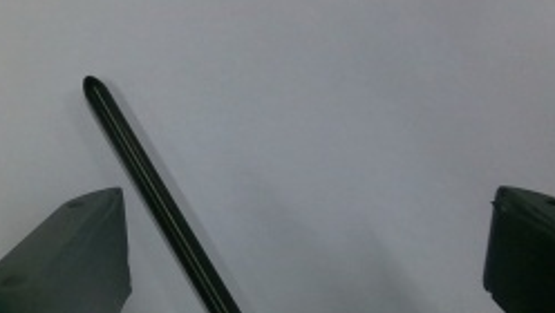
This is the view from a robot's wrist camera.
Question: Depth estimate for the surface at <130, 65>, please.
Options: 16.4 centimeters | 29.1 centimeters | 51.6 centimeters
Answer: 16.4 centimeters

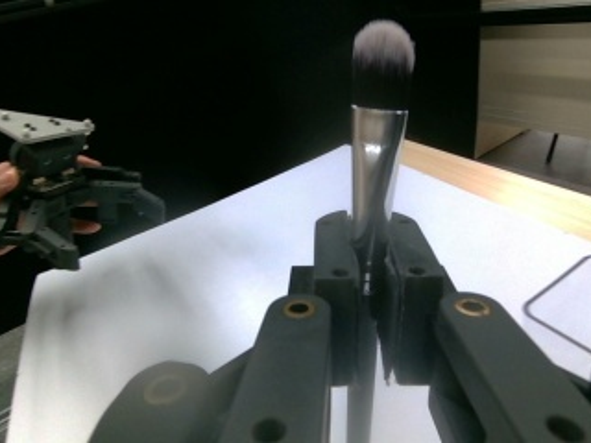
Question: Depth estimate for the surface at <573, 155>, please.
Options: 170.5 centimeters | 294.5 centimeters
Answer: 170.5 centimeters

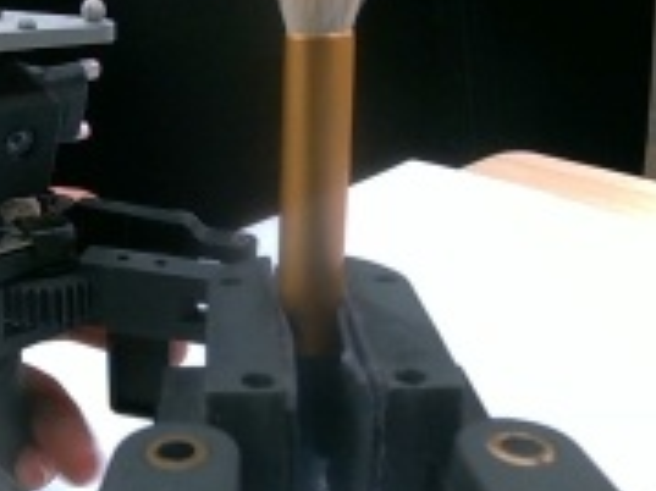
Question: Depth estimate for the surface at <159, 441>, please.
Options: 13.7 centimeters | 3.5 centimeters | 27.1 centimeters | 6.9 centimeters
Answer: 6.9 centimeters

